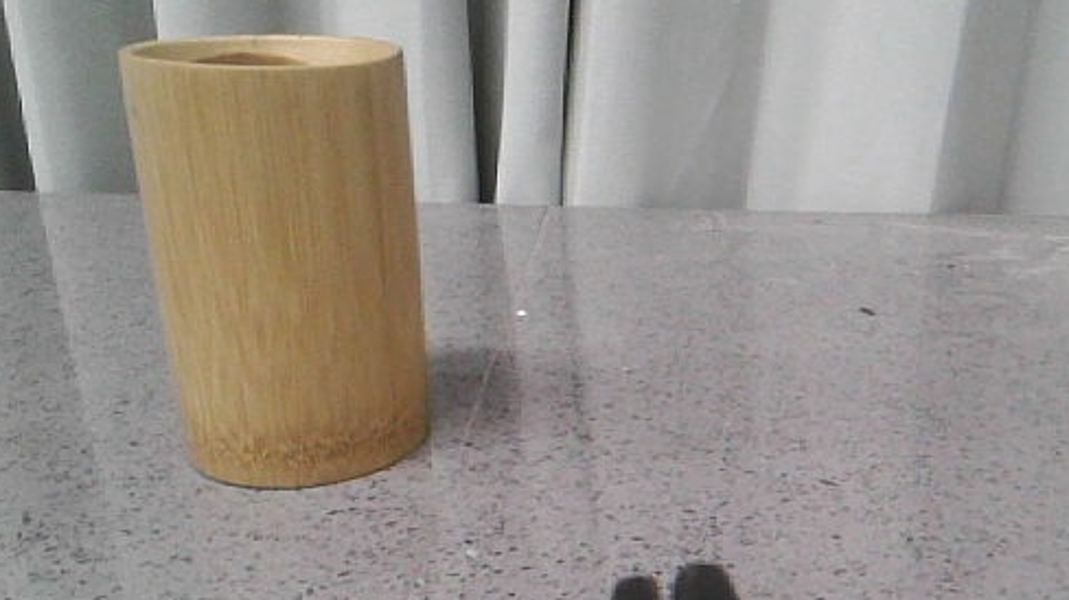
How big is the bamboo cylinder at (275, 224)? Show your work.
True size ~ 15.0 cm
Opposite edges: (259, 36), (299, 488)
Apparent size = sqrt((299 - 259)**2 + (488 - 36)**2) = 454 px
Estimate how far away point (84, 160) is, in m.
0.683
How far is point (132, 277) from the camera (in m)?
0.525
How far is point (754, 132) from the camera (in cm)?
70.4
